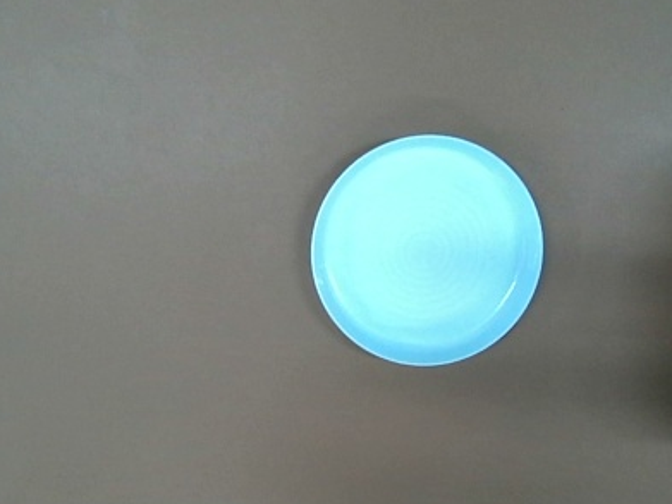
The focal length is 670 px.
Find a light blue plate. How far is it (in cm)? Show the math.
Location: (428, 226)
Edges: (311, 251), (542, 251)
Span in pixels = 542 − 311 = 231 px
True span ≈ 18.5 cm
Distance from the camera = focal length × true span ÷ span in pixels = 670 × 18.5 ÷ 231 = 53.7 cm
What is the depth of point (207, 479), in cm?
59.6
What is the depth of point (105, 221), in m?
0.55
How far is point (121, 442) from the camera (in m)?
0.59
